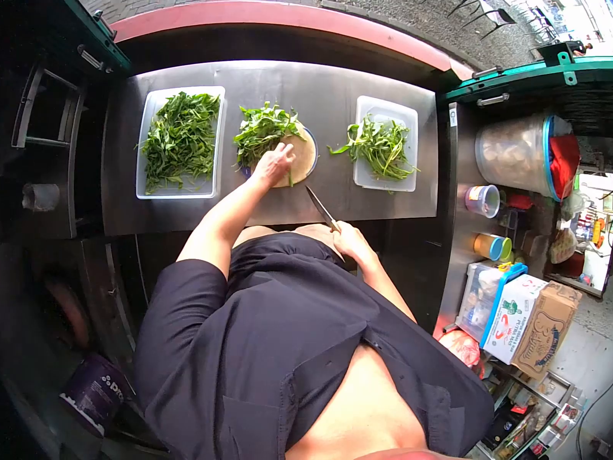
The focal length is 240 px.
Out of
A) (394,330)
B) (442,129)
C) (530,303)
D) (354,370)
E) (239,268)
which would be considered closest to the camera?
(354,370)

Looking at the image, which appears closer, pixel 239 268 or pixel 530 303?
pixel 239 268

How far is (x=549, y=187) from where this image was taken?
0.503 m

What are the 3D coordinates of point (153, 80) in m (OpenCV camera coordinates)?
(-0.534, -0.493, 0.548)

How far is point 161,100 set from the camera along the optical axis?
588 millimetres

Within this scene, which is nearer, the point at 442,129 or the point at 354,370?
the point at 354,370

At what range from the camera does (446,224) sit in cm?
95.4

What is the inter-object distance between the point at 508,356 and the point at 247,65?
1611 mm

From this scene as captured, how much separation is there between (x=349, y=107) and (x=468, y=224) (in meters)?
0.794

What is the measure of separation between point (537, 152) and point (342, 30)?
0.912m

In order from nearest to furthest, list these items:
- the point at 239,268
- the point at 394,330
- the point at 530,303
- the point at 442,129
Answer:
the point at 394,330
the point at 239,268
the point at 530,303
the point at 442,129

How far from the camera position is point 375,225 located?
5.459 ft

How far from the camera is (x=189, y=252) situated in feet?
1.097

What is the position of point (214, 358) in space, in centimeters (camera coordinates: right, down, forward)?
(-8.5, 11.3, 17.6)

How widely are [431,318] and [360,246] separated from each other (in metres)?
0.851

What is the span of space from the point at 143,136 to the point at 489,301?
62.77 inches

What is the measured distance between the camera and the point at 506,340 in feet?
2.253

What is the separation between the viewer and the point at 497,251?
35.66 inches

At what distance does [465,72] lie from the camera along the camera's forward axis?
82.6cm

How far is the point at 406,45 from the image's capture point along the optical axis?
2.393 feet

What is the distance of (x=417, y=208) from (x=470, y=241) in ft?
1.105

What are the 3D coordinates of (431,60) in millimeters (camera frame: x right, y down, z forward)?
(561, -802, 775)
